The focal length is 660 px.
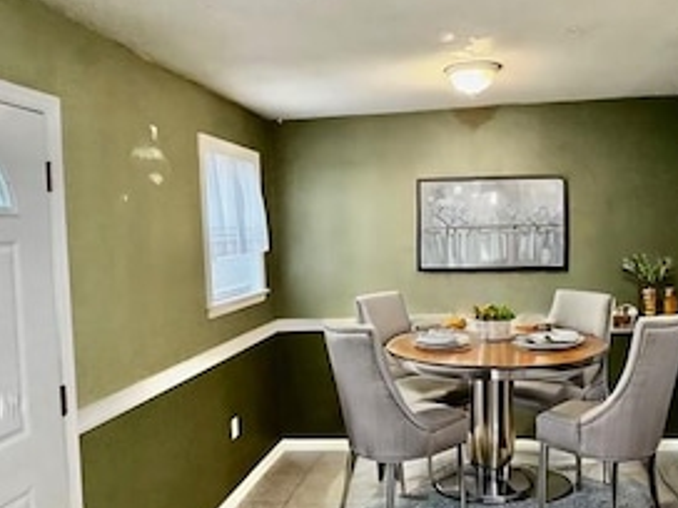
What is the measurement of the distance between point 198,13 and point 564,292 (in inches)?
111

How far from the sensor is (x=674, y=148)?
4068mm

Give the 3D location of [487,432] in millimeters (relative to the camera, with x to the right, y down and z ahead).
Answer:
(837, 994, 3575)

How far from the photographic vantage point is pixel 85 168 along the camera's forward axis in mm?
2495

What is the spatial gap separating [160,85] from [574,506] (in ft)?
9.63

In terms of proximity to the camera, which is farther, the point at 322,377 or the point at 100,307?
the point at 322,377

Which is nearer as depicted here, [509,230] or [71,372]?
[71,372]

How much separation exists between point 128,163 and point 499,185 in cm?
247

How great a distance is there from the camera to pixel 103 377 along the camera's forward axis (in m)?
2.54

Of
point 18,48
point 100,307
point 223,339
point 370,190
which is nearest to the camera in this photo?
point 18,48

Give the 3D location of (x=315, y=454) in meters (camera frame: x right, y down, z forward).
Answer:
(-0.14, 1.37, 4.48)

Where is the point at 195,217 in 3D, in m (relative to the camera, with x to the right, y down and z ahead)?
(-0.71, -0.18, 3.44)

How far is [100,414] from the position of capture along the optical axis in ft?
8.14

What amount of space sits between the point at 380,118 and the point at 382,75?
112 cm

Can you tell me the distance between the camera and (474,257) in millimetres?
4386

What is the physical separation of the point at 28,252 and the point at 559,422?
2.40 m

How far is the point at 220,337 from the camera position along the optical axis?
370cm

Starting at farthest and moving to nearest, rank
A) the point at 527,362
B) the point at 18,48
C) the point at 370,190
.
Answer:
the point at 370,190 > the point at 527,362 > the point at 18,48

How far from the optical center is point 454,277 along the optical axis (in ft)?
14.5

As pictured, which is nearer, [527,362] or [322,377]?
[527,362]

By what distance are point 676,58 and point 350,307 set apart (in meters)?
2.54

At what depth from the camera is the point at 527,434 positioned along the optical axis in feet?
14.2

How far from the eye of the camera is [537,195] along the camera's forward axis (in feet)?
14.0
